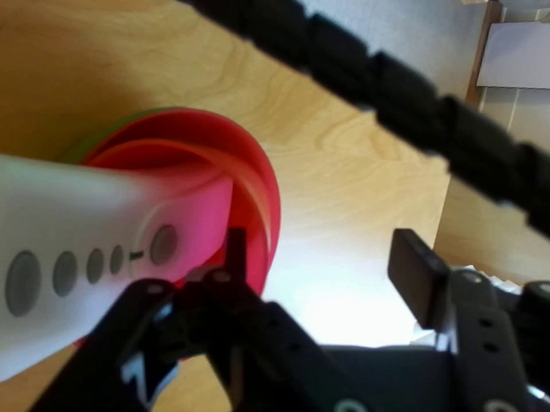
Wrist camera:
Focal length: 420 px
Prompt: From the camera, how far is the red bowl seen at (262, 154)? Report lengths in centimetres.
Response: 20.0

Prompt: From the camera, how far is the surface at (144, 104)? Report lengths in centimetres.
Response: 21.3

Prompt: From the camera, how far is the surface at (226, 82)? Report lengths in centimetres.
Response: 24.7

